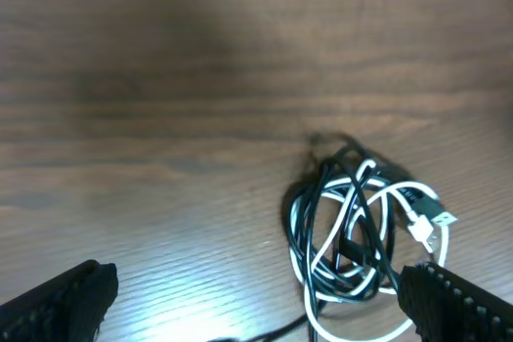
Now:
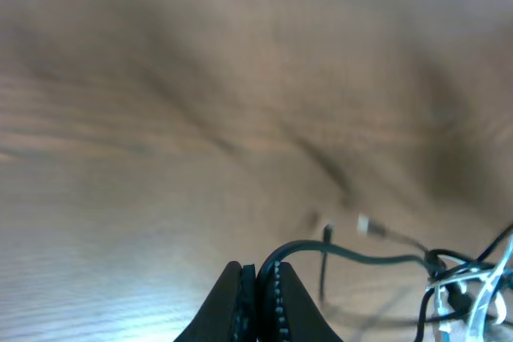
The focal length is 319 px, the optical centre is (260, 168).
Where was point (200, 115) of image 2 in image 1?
[129, 110]
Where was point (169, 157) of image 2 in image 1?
[81, 196]
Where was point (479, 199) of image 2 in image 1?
out of view
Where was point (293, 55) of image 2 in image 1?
out of view
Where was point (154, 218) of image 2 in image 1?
hidden
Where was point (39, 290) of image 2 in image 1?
out of view
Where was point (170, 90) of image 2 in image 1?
[65, 73]
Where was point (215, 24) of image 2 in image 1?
out of view
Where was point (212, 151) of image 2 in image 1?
[159, 171]
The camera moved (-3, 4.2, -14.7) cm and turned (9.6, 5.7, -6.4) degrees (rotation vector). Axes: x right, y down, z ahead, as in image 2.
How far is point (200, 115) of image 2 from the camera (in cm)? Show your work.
Match in image 1: (129, 110)
Lens distortion: small
With the camera's turn undone = (129, 110) rotated by (-9.6, -5.7, 6.4) degrees = (98, 146)
Disparity in x = 98 - 200 = -102 px
Pixels from centre = 98 - 260 = -162 px
Depth = (focal length * move right - pixels from centre * move ahead) / disparity = (319 * (-3) - (-162) * (-14.7)) / (-102) = (-957 - 2381.4) / (-102) = -3338.4 / (-102) = 32.7 cm
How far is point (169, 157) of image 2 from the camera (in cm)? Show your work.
Match in image 1: (81, 196)
Lens distortion: small
With the camera's turn undone = (81, 196) rotated by (-9.6, -5.7, 6.4) degrees = (26, 231)
Disparity in x = 26 - 169 = -143 px
Pixels from centre = 26 - 260 = -234 px
Depth = (focal length * move right - pixels from centre * move ahead) / disparity = (319 * (-3) - (-234) * (-14.7)) / (-143) = (-957 - 3439.8) / (-143) = -4396.8 / (-143) = 30.7 cm
